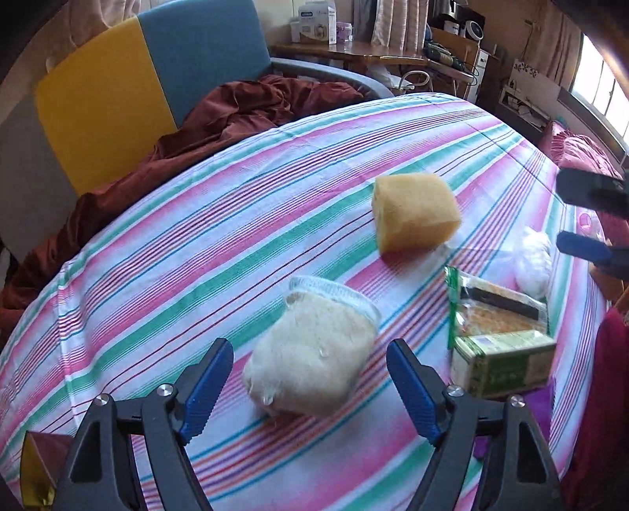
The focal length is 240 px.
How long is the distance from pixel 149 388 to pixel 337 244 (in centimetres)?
17.5

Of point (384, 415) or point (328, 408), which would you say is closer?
point (328, 408)

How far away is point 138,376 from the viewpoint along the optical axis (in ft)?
0.426

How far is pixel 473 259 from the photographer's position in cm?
17.4

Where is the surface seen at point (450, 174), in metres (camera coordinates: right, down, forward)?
(0.166, -0.116, 0.231)

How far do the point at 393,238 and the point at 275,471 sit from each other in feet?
0.559

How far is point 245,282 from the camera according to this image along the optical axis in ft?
0.549

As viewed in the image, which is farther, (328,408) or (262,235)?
(262,235)

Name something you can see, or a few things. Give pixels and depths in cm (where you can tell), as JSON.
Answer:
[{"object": "chair", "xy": [157, 86]}, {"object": "yellow sponge", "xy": [414, 212], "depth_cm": 15.6}, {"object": "snack packet", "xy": [499, 310], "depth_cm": 12.6}, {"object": "white plastic bag", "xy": [532, 263]}, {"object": "gold tray", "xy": [33, 471]}, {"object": "dark red cloth", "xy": [236, 114], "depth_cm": 34.7}]

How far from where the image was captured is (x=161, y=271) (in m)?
0.173

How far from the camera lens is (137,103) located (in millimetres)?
412

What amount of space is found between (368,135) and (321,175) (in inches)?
4.40

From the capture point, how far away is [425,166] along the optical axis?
236 mm

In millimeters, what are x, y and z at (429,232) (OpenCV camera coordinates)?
(87, -30, 159)

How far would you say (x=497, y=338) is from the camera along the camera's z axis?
11.3 cm

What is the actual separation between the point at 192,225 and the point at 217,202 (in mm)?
32

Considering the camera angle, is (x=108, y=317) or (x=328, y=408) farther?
(x=108, y=317)

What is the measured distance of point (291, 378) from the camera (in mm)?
97
